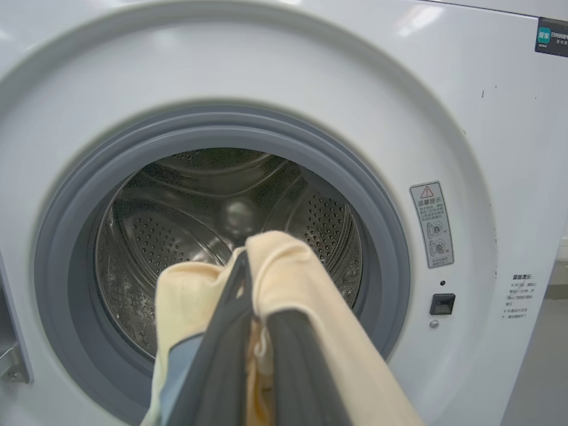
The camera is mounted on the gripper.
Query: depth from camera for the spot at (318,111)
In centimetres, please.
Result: approx. 22.6 centimetres
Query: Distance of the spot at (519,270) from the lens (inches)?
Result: approx. 10.9 inches
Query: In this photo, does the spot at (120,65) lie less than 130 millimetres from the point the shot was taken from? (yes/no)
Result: no
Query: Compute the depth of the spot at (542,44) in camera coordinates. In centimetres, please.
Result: approx. 21.8 centimetres
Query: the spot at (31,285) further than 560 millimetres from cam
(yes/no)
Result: no
